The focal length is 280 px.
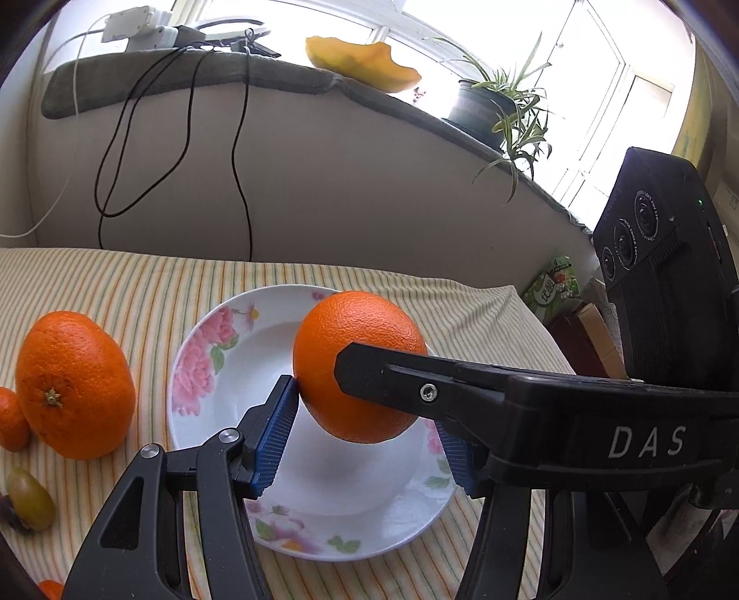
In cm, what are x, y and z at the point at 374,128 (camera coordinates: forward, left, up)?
(32.9, -1.5, 24.2)

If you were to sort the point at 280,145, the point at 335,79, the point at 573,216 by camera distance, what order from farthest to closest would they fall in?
the point at 573,216, the point at 280,145, the point at 335,79

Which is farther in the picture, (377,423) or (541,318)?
(541,318)

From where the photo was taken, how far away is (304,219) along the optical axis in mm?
400

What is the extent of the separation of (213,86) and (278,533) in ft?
1.303

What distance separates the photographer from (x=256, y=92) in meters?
0.245

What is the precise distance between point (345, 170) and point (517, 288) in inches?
24.79

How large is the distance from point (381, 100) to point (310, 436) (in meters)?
0.384

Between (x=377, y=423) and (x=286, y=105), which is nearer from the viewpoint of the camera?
(x=377, y=423)

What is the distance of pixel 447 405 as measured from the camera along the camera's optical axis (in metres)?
0.067

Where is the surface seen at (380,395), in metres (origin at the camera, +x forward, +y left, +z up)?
(0.085, -0.005, -0.027)

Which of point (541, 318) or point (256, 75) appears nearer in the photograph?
point (256, 75)

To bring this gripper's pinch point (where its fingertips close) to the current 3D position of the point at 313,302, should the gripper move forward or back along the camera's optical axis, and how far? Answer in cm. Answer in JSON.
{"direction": "forward", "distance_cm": 7.6}

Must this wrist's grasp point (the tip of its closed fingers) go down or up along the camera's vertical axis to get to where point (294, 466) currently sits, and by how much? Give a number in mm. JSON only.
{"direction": "down", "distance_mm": 55}

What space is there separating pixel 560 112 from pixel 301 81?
5.675 ft

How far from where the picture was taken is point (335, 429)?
11.0 centimetres

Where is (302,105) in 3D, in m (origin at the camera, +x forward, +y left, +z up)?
(0.277, 0.075, 0.247)

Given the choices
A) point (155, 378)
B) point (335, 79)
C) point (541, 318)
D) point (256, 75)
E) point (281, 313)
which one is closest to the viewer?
point (155, 378)

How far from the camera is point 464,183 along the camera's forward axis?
17.21 inches

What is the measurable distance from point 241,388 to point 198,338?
0.130 feet

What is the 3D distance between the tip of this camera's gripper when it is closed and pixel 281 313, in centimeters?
8.9

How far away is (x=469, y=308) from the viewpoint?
336 millimetres

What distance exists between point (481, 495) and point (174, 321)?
8.23 inches

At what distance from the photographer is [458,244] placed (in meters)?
0.543

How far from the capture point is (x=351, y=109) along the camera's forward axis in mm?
300

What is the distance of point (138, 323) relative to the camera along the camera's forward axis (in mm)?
157

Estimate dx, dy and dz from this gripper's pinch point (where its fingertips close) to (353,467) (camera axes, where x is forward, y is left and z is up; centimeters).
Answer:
(1.9, 0.6, -6.1)
